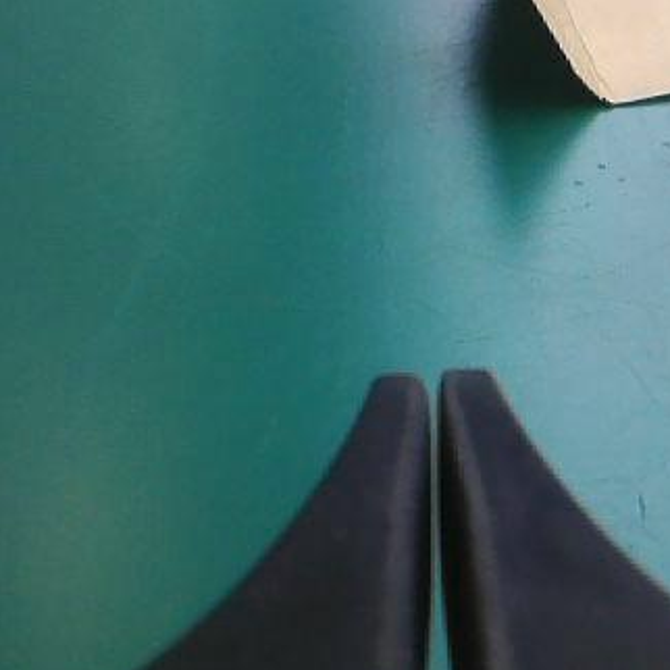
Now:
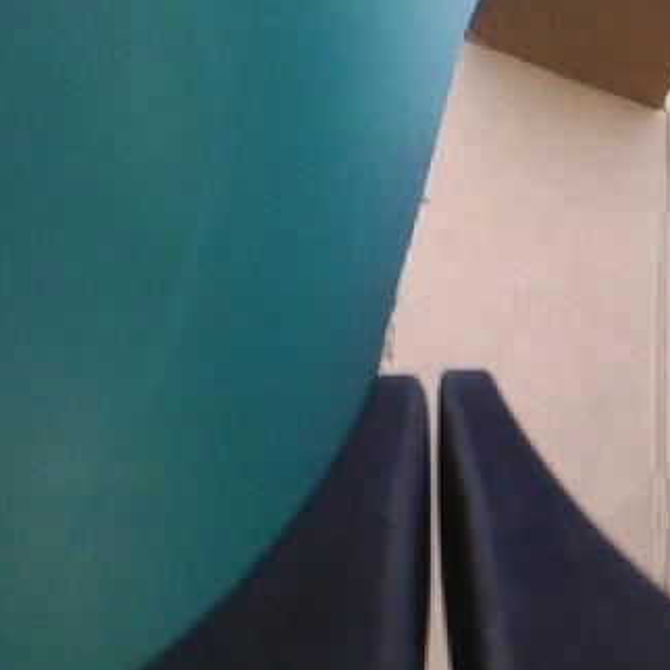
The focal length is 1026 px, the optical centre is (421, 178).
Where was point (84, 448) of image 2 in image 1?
[85, 319]
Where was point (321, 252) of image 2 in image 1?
[314, 149]
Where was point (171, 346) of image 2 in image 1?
[169, 232]
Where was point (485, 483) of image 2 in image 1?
on the gripper
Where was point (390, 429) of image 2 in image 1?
on the gripper
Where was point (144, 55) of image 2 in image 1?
out of view
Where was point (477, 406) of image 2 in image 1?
on the gripper
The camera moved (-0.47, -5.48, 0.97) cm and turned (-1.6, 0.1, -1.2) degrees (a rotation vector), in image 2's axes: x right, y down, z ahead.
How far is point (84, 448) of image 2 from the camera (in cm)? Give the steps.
Match in image 1: (85, 319)
Lens distortion: small
Without the rotation = (85, 319) rotated by (1.6, -0.1, 1.2) degrees = (82, 283)
Parallax in y = 283 - 448 = -165 px
Pixels from centre = 283 - 178 = 105 px
Depth = (focal length * move down - pixels from centre * move ahead) / parallax = (1026 * (-5.48) - 105 * 0.97) / (-165) = (-5622.48 - 101.85) / (-165) = -5724.33 / (-165) = 34.7 cm
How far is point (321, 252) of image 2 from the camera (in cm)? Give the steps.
Match in image 1: (314, 149)
Lens distortion: small
Without the rotation = (314, 149) rotated by (1.6, -0.1, 1.2) degrees = (313, 118)
Parallax in y = 118 - 252 = -134 px
Pixels from centre = 118 - 178 = -60 px
Depth = (focal length * move down - pixels from centre * move ahead) / parallax = (1026 * (-5.48) - (-60) * 0.97) / (-134) = (-5622.48 - (-58.2)) / (-134) = -5564.28 / (-134) = 41.5 cm
